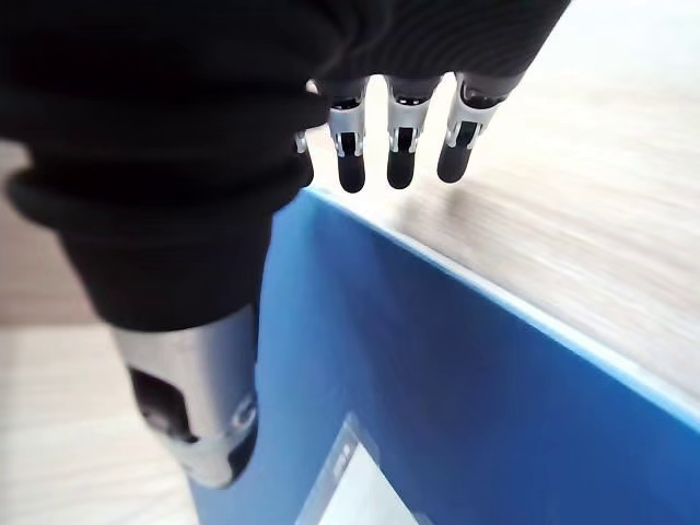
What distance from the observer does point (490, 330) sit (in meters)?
0.089

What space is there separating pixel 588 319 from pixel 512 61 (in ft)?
0.283

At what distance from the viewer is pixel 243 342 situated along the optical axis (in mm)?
75

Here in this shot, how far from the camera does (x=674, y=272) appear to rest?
10.4cm

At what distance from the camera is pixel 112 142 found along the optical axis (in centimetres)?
4.6

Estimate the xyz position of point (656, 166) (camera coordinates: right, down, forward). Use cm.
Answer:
(10.9, -3.8, 11.6)

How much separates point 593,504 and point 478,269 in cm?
9.6

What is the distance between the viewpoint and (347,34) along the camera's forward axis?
0.055 m

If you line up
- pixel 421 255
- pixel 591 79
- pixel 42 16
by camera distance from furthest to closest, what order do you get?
pixel 591 79, pixel 421 255, pixel 42 16

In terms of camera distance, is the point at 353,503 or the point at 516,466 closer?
the point at 516,466

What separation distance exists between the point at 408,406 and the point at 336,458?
0.158 ft

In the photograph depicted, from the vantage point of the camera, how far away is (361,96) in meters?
0.136

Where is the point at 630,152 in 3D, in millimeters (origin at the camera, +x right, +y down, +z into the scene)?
(106, -45, 124)

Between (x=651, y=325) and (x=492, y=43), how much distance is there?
0.310 ft

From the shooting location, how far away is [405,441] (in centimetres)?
11.1

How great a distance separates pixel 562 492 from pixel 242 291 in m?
0.082

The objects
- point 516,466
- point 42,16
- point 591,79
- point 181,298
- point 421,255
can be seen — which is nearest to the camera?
point 42,16

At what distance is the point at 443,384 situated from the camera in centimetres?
9.9

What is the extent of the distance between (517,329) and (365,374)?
0.056m

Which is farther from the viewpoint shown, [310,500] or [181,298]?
[310,500]

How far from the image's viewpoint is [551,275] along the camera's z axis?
12.9 cm

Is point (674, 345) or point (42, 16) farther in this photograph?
point (674, 345)

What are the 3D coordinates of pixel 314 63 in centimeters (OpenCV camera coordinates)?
(-0.3, -3.3, 5.4)
